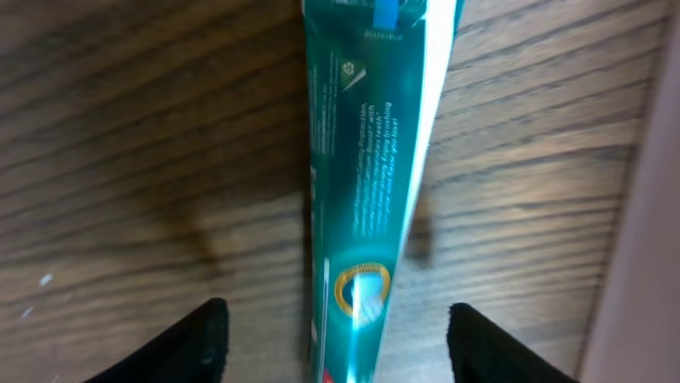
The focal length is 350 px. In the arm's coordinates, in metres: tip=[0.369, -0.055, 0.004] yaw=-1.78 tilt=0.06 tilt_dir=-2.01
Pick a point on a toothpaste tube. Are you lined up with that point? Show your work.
Toothpaste tube: at (361, 182)
Spot straight below the gripper: (338, 315)
Gap right in the picture ≈ 0.004 m
Gap up in the picture ≈ 0.042 m
Picture right, in the arm's axes = (cos(yaw), sin(yaw)) = (cos(-1.78), sin(-1.78)) = (-0.208, -0.978)
Picture up, in the arm's axes = (-sin(yaw), cos(yaw)) = (0.978, -0.208)
Move = gap right × picture right + gap up × picture up = 0.004 × (-0.208, -0.978) + 0.042 × (0.978, -0.208) = (0.040, -0.013) m
Goal = tip + move = (0.369, -0.055) + (0.040, -0.013) = (0.409, -0.068) m
Length of the move = √(0.040² + (-0.013)²) = 0.042 m
Lined up (within 0.02 m)? 0.042 ≥ 0.02, so no
